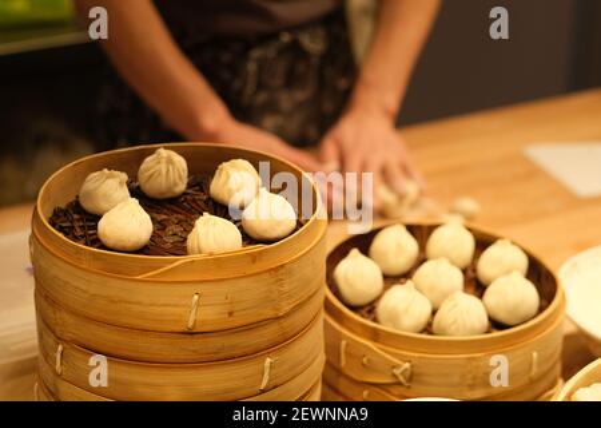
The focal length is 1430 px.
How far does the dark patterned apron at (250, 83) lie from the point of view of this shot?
Approx. 1.88m
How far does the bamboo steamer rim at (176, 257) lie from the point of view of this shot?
Approx. 1.10m
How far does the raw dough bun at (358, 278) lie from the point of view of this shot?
Approx. 1.33m
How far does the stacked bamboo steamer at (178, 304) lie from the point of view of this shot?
Approx. 1.10m
